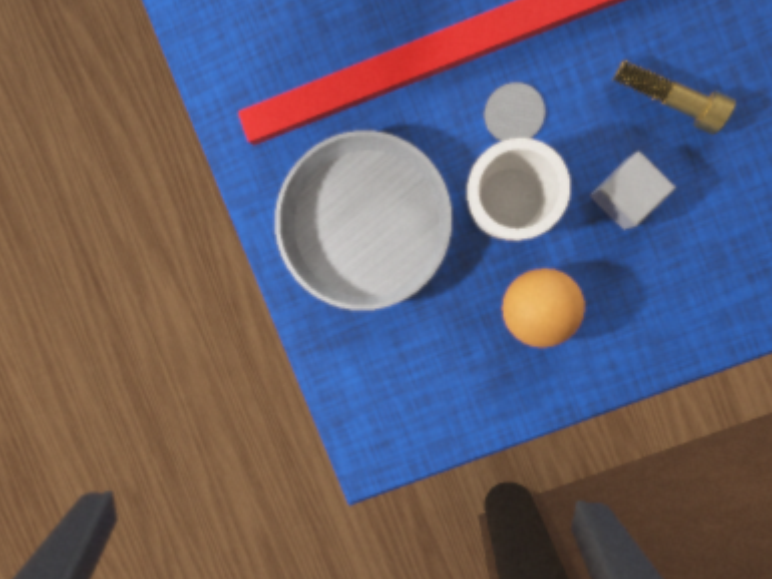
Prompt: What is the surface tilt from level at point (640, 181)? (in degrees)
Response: 0

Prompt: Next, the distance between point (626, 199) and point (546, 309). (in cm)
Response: 5.6

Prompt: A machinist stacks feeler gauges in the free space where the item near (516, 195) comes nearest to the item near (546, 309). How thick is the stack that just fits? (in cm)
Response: 1.4

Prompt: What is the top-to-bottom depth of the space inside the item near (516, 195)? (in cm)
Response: 3.2

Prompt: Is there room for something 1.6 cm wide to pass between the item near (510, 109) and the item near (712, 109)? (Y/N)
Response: Y

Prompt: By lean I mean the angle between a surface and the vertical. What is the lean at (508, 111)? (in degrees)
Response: 90

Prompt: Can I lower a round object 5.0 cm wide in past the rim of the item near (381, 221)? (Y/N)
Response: Y

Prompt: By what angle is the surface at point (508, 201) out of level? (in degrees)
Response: 0

